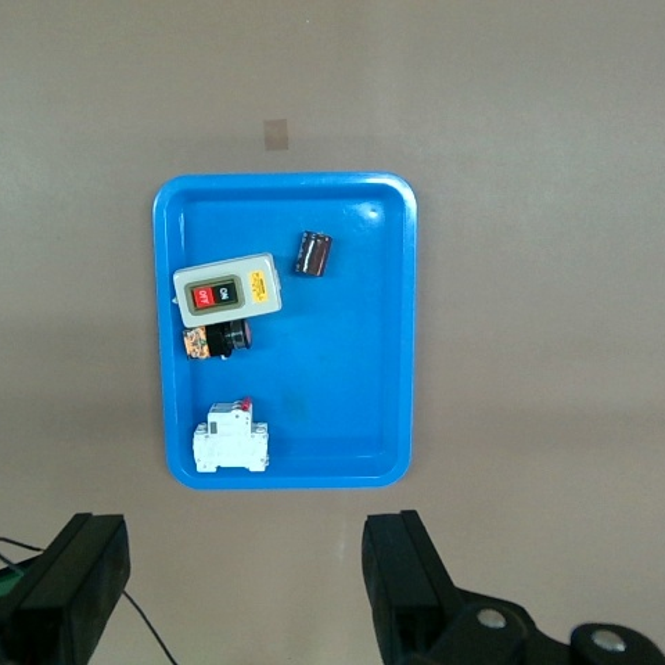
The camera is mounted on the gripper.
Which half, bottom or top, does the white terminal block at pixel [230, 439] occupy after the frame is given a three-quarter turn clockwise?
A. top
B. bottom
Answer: B
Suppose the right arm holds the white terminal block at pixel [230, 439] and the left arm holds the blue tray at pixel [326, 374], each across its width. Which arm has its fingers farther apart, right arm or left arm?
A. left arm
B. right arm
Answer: A
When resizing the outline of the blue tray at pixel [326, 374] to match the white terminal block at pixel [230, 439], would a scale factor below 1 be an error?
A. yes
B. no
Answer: B
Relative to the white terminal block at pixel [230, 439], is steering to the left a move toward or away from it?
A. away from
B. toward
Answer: B
